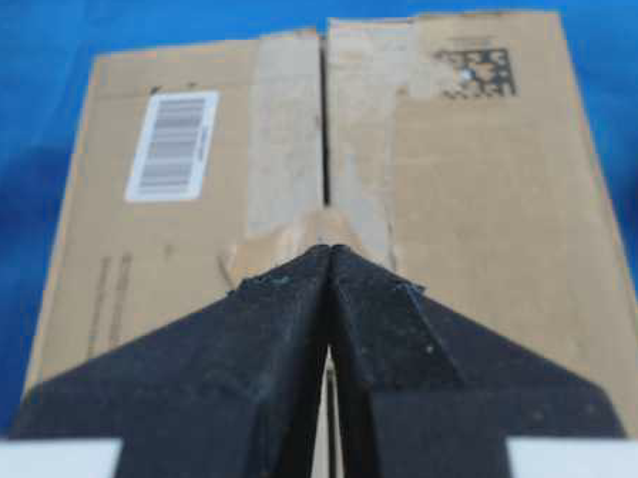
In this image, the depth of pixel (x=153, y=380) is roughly 0.079 m.
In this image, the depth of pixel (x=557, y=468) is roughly 0.066 m.
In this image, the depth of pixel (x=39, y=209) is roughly 0.495 m.
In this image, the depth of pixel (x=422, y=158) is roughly 0.353 m.
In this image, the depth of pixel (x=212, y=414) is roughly 0.071 m.
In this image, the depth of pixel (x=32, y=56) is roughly 0.582 m.
